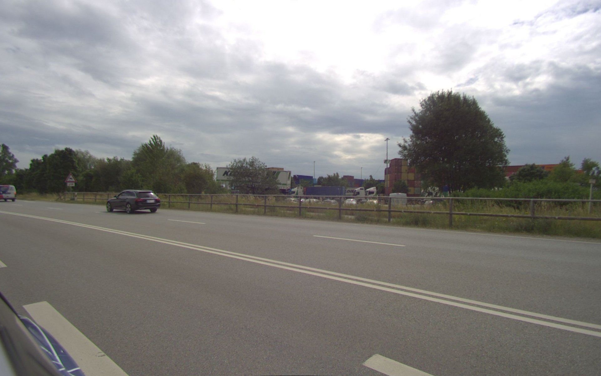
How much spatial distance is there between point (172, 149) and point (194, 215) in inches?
1902

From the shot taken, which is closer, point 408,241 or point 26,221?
point 408,241

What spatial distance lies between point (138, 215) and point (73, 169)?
151ft

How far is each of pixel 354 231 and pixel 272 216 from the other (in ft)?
23.1

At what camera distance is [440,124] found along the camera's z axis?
32154mm

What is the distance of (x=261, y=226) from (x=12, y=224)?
37.1ft

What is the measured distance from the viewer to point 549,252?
23.6ft

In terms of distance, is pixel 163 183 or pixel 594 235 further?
pixel 163 183

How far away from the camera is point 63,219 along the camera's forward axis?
16.5 meters

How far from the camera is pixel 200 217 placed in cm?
1704

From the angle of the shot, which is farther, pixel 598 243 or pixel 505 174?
pixel 505 174

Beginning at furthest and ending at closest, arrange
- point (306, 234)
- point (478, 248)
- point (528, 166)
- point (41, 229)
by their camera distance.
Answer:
1. point (528, 166)
2. point (41, 229)
3. point (306, 234)
4. point (478, 248)

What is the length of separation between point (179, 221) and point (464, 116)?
98.2 feet

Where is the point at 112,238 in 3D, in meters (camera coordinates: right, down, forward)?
(-5.70, 1.55, 9.69)

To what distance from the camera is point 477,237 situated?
9271 mm

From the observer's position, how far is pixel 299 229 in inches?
460

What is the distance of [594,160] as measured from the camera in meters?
27.1

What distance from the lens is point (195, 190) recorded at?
1394 inches

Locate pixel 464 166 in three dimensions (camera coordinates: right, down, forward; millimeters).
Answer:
(16868, -2005, 31204)

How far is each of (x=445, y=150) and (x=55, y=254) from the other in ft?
111

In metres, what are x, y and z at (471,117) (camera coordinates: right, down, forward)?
(17.85, -6.81, 31.67)

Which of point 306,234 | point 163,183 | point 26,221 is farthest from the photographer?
point 163,183

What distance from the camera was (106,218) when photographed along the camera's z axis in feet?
54.8
